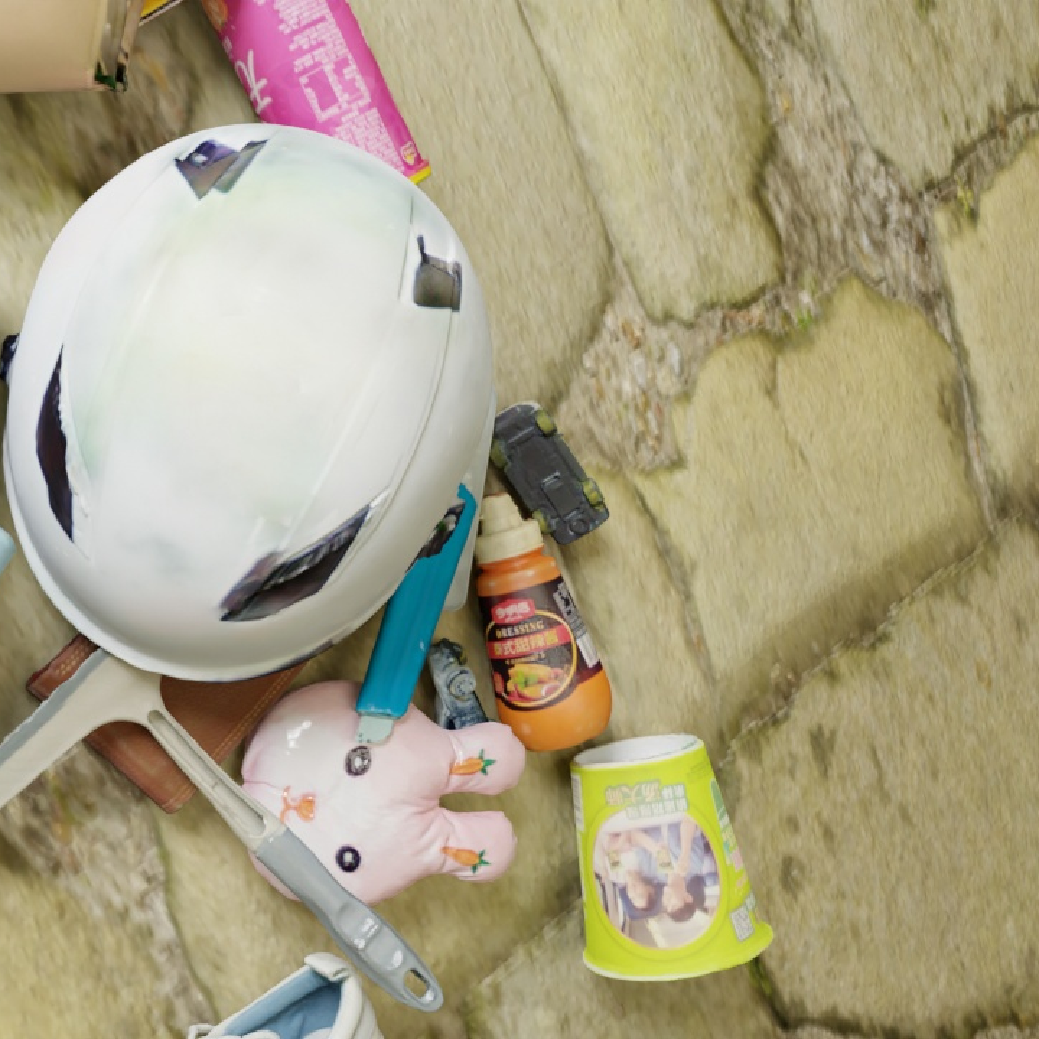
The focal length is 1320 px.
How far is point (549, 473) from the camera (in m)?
0.763
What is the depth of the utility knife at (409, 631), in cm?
70.3
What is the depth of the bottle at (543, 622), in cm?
76.7
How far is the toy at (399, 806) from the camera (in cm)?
70.7
